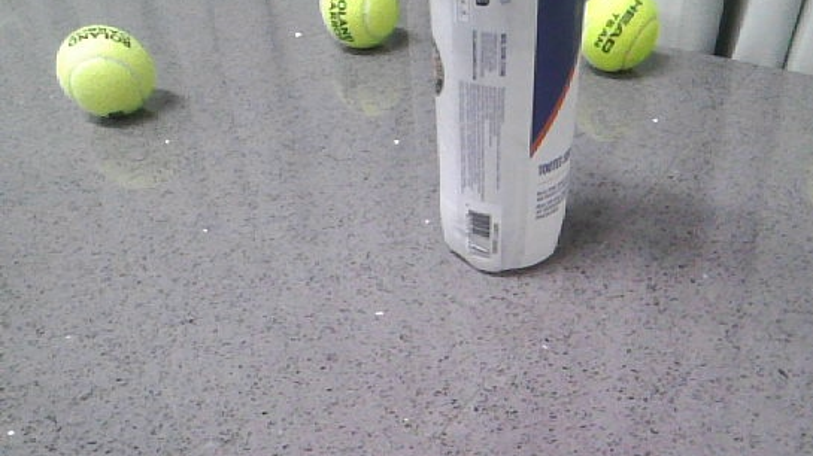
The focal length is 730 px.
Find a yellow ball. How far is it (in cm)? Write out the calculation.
Position in the image: (105, 66)
Edge pixels: (105, 26), (105, 115)
Apparent size = 115 - 26 = 89 px
Real size ≈ 6.5 cm
Depth = focal length · real size / apparent size = 730 · 6.5 / 89 = 53.3 cm
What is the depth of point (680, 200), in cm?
47.9
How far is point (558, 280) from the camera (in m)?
0.42
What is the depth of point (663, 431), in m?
0.34
